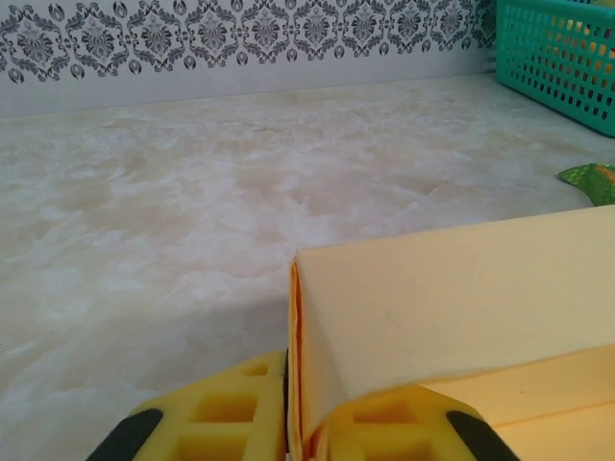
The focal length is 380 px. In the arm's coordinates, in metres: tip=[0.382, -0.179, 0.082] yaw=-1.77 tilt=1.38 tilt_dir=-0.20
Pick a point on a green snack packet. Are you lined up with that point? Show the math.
Green snack packet: pixel (594, 180)
Going straight down, the gripper lands at: (304, 371)
Error right in the image ≈ 0.216 m
Error up in the image ≈ 0.194 m
Image right, in the arm's axes = (cos(yaw), sin(yaw)) = (cos(-1.77), sin(-1.77)) = (-0.198, -0.980)
Image up, in the arm's axes = (-sin(yaw), cos(yaw)) = (0.980, -0.198)
Move = error right · image right + error up · image up = 0.216 · (-0.198, -0.980) + 0.194 · (0.980, -0.198) = (0.147, -0.250) m
Goal = tip + move = (0.382, -0.179) + (0.147, -0.250) = (0.529, -0.429) m
Distance to move = √(0.147² + (-0.250)²) = 0.290 m
Lined up (within 0.02 m)? 0.290 ≥ 0.02, so no
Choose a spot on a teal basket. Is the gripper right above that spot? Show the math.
Teal basket: pixel (555, 43)
Going straight down, the gripper lands at: (304, 371)
Error right in the image ≈ 0.254 m
Error up in the image ≈ 0.369 m
Image right, in the arm's axes = (cos(yaw), sin(yaw)) = (cos(-1.77), sin(-1.77)) = (-0.198, -0.980)
Image up, in the arm's axes = (-sin(yaw), cos(yaw)) = (0.980, -0.198)
Move = error right · image right + error up · image up = 0.254 · (-0.198, -0.980) + 0.369 · (0.980, -0.198) = (0.311, -0.322) m
Goal = tip + move = (0.382, -0.179) + (0.311, -0.322) = (0.693, -0.501) m
Distance to move = √(0.311² + (-0.322)²) = 0.448 m
Lined up (within 0.02 m)? 0.448 ≥ 0.02, so no
